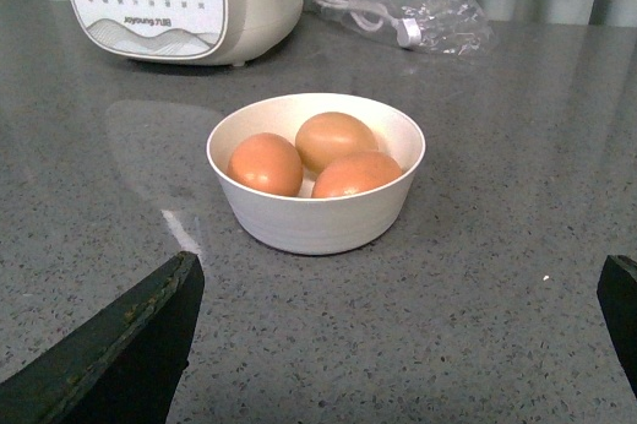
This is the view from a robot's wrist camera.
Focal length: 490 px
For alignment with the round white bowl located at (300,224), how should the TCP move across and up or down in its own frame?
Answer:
left: 33 millimetres / down: 74 millimetres
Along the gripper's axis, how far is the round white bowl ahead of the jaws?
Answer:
109 millimetres
